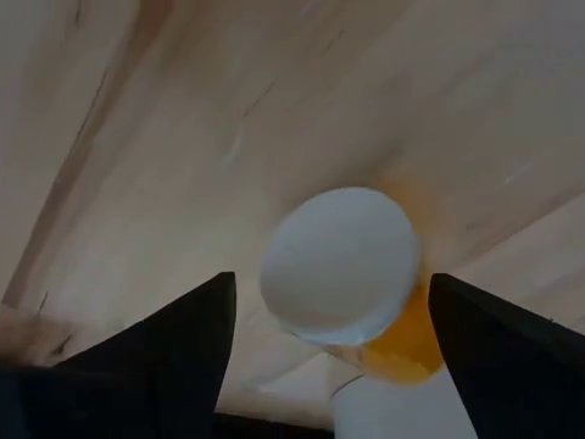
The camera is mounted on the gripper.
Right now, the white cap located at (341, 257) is 1.2 cm from the gripper tips.
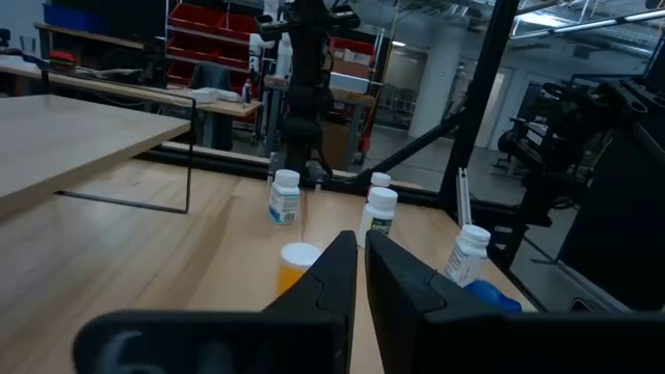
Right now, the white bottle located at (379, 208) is 40.9 cm from the gripper tips.
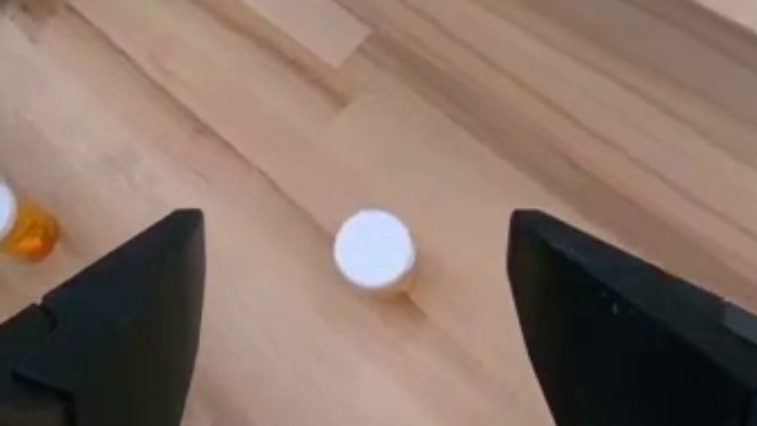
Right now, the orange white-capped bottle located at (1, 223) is 42.8 cm from the gripper tips.
